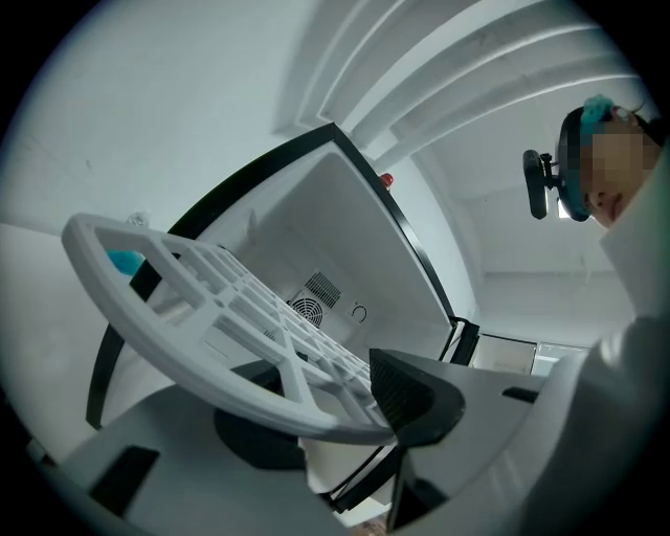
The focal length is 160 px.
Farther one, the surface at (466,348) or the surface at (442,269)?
The surface at (442,269)
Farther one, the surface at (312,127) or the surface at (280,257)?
The surface at (312,127)
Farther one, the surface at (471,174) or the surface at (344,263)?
The surface at (471,174)
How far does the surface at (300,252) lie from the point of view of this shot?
About 33.4 cm
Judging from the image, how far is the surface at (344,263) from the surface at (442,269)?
About 124.5 cm
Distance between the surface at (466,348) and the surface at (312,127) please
About 109.5 cm
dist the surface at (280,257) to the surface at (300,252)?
About 4.6 cm
